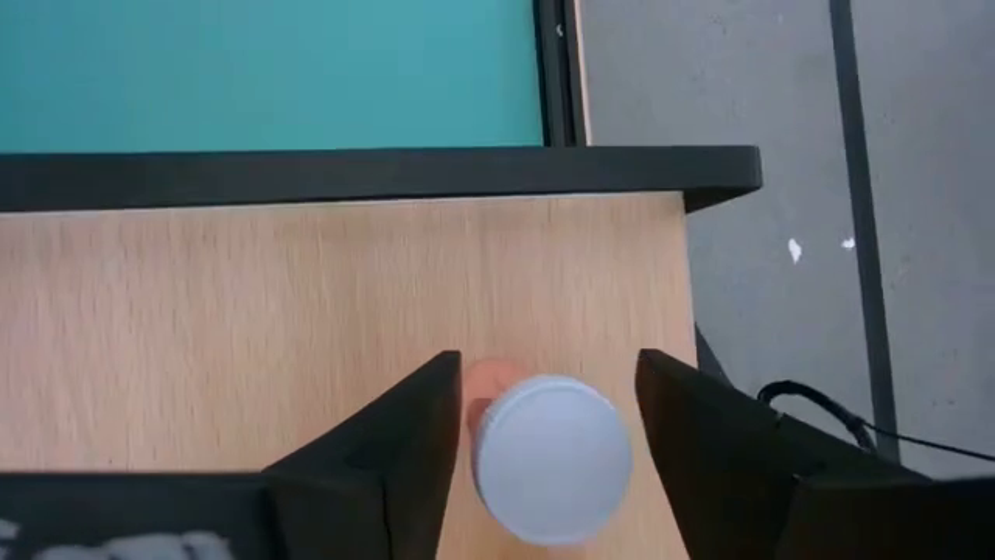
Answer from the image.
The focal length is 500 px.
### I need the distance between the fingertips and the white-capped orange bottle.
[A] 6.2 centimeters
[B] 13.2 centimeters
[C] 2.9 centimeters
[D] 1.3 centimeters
C

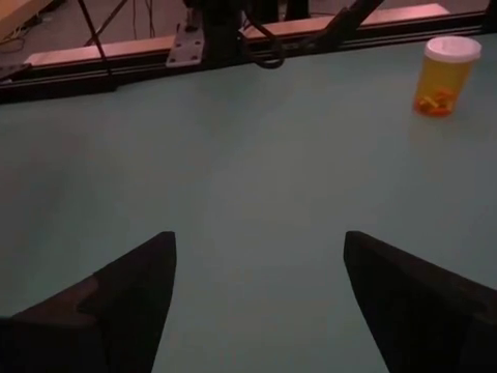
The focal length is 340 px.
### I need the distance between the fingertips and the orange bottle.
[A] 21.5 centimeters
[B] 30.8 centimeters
B

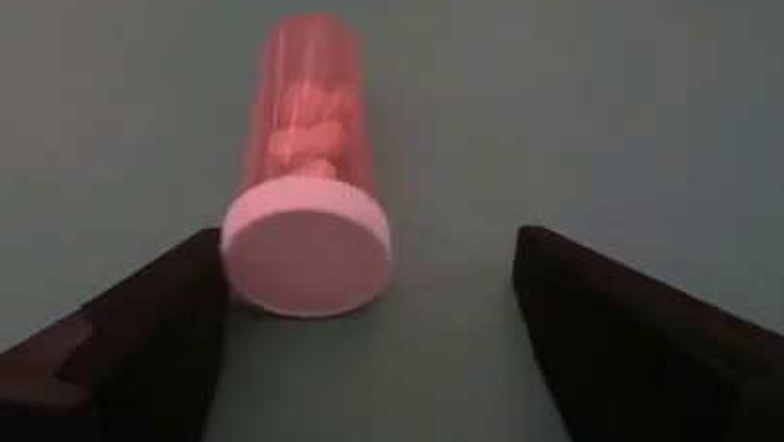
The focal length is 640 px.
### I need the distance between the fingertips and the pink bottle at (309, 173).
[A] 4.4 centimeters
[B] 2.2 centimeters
B

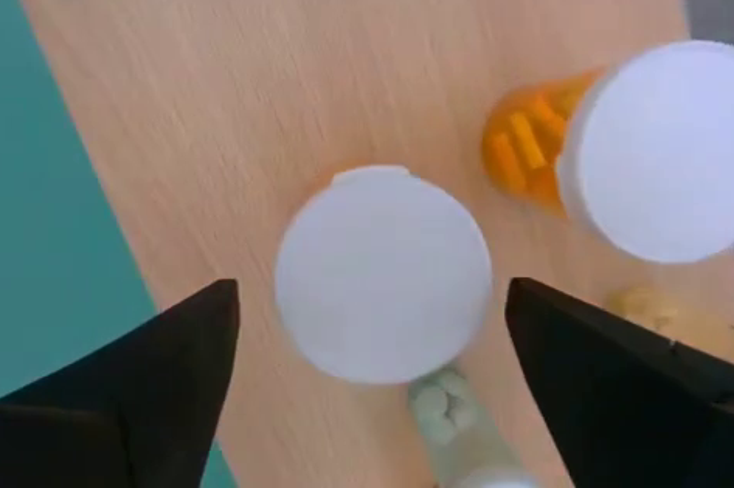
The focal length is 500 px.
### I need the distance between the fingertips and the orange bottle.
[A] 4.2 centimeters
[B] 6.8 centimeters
B

